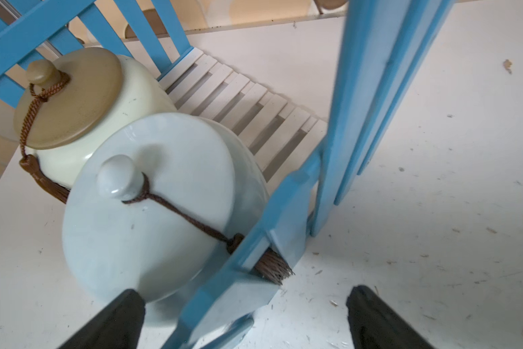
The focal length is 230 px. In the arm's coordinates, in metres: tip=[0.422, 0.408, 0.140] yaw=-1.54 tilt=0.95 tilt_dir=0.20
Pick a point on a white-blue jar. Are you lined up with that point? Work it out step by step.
White-blue jar: at (158, 208)
Spot straight below the gripper: (273, 299)
Gap right in the picture ~ -0.044 m
Gap up in the picture ~ 0.039 m
Picture right, in the arm's axes = (cos(yaw), sin(yaw)) = (cos(-1.54), sin(-1.54)) = (0.031, -1.000)
Picture up, in the arm's axes = (-sin(yaw), cos(yaw)) = (1.000, 0.031)
Move = gap right * picture right + gap up * picture up = -0.044 * (0.031, -1.000) + 0.039 * (1.000, 0.031) = (0.038, 0.045) m
Goal = tip + move = (0.422, 0.408) + (0.038, 0.045) = (0.460, 0.453) m
Distance to move = sqrt(0.038**2 + 0.045**2) = 0.059 m
Lined up (within 0.02 m)? 0.059 >= 0.02, so no
